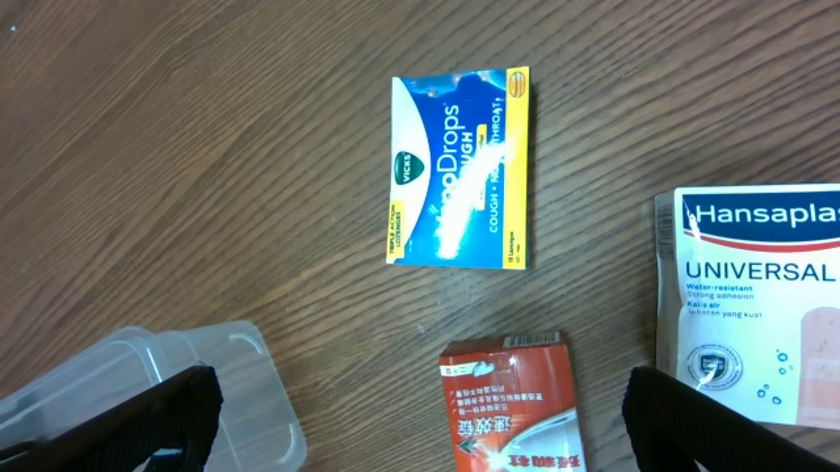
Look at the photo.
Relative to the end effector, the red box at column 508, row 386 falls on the right.
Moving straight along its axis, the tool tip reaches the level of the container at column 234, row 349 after 145 mm.
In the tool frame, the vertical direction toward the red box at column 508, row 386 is down.
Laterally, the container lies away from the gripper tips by 118 mm left.
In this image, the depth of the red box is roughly 228 mm.
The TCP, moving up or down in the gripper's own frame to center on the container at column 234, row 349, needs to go 110 mm down.
